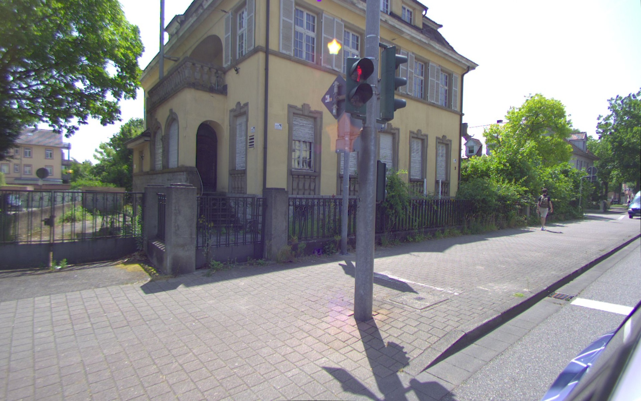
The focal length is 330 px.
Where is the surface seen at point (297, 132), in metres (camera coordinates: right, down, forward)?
(-0.69, -2.31, 12.29)

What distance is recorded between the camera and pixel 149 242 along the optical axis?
6.98 metres

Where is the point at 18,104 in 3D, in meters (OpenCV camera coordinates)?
(-15.77, -4.71, 17.54)

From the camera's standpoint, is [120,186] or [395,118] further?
[120,186]

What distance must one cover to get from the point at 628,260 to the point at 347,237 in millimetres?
7048

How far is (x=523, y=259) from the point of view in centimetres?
760

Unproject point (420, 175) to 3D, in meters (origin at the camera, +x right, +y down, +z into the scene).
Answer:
(5.37, -1.05, 17.11)

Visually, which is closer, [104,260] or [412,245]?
[104,260]

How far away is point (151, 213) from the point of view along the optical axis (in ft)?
23.5

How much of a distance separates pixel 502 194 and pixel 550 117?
21.7 meters

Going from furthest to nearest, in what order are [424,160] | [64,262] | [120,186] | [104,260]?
[120,186] > [424,160] > [104,260] > [64,262]

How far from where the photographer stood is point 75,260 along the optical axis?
6.38 meters

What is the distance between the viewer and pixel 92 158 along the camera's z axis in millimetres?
47073

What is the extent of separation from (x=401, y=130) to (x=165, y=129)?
421 inches

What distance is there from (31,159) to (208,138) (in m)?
78.2

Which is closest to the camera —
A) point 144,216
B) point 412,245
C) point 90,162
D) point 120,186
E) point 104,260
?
point 104,260

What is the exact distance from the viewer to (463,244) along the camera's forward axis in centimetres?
975

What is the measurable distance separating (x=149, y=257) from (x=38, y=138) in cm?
8556

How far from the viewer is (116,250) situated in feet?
22.5

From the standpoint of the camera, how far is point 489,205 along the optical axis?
1402cm

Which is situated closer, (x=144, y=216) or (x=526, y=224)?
(x=144, y=216)

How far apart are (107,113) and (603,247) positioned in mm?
20637

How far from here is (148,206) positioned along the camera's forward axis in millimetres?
7115
